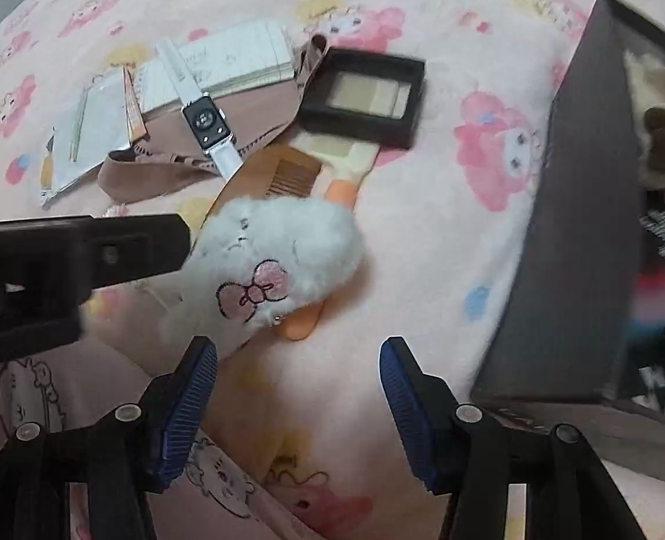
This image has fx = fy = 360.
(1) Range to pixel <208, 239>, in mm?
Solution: 157 millimeters
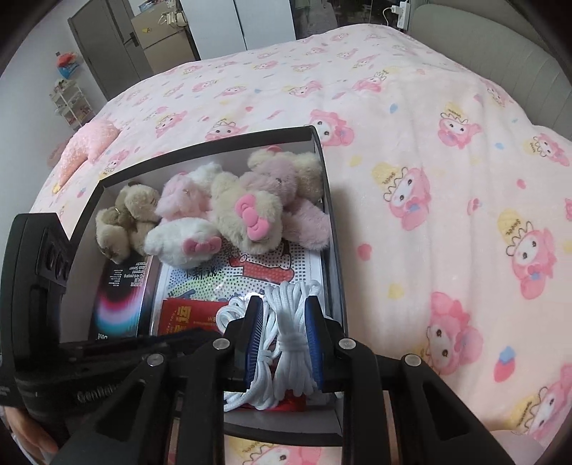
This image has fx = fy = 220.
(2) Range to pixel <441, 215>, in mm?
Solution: 194 millimeters
